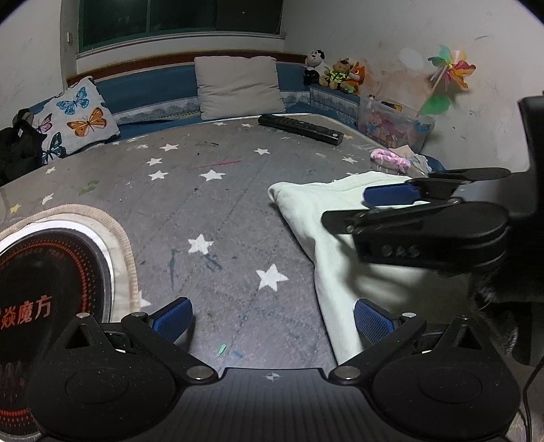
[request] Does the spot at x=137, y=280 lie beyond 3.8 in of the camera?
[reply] yes
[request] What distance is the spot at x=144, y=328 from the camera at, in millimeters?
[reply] 82 mm
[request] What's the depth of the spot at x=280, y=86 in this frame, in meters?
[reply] 1.674 m
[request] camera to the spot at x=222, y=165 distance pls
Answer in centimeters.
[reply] 32.0 cm
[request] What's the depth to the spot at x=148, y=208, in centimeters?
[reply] 24.0 cm
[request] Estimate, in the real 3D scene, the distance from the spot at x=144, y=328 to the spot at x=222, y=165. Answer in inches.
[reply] 10.7 in
